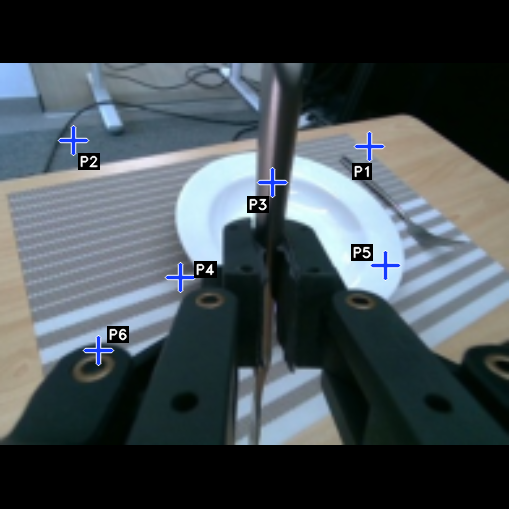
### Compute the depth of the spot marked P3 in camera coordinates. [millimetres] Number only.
89

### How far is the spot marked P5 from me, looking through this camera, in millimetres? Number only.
309

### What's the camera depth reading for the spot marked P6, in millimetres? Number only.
63

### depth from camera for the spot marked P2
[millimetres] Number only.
1378

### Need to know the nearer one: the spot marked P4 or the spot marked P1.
spot marked P4

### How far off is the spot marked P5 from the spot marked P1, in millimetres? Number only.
264

